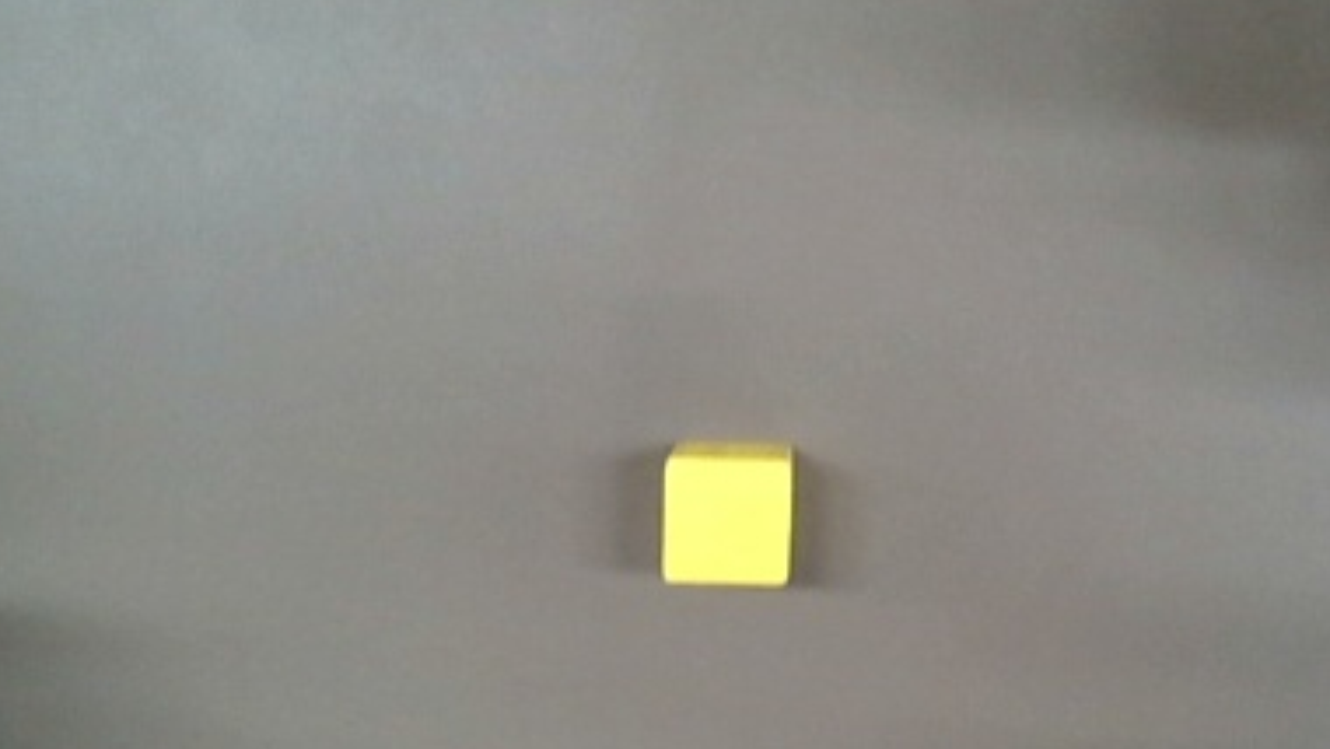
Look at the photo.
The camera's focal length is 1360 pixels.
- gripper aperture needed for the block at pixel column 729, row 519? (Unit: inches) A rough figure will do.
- 2 in.
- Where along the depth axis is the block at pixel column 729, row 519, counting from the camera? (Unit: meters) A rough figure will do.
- 0.53 m.
